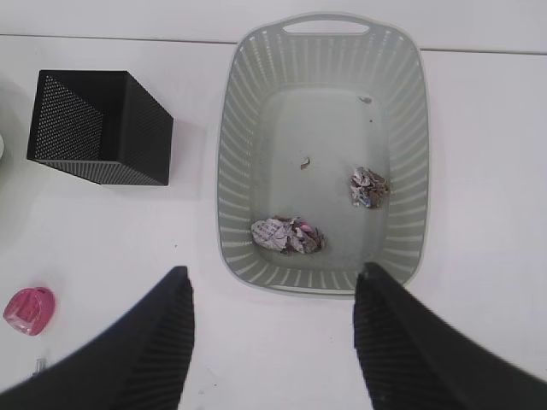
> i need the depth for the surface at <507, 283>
37.2 cm.
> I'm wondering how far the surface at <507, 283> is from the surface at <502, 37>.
23.6 cm.
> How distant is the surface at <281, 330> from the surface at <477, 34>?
34.4 cm.
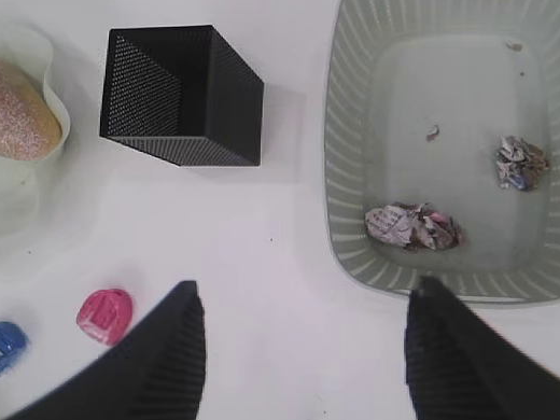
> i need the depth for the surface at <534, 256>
35.5 cm.
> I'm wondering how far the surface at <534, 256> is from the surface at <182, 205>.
27.0 cm.
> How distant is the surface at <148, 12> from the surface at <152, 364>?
44.4 cm.
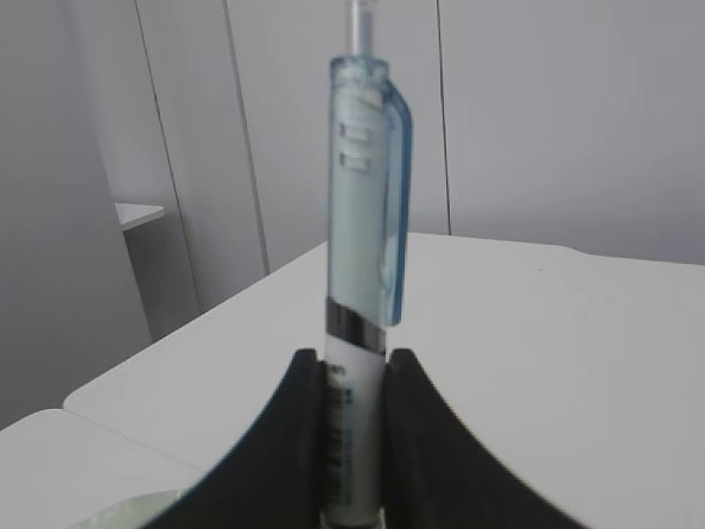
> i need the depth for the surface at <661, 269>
76.8 cm.
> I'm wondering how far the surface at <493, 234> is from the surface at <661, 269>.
28.7 cm.
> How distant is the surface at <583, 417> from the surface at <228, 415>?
34.4 cm.
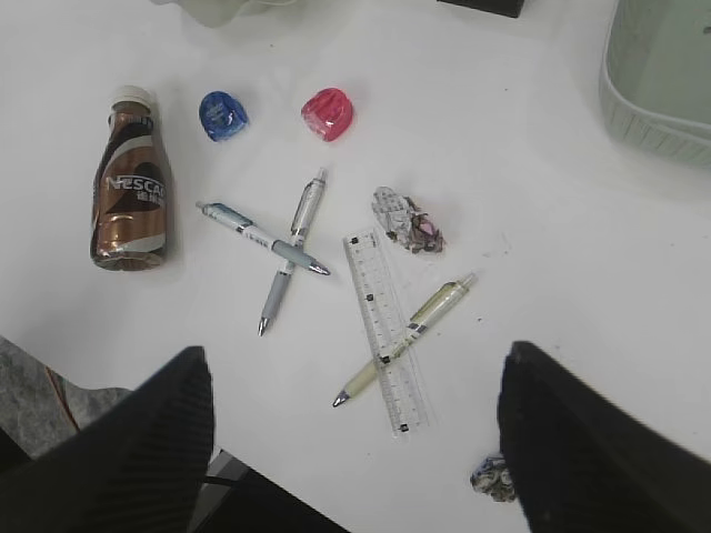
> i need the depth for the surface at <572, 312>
39.6 cm.
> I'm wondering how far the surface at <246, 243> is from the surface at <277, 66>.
16.6 cm.
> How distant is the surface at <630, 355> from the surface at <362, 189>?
23.5 cm.
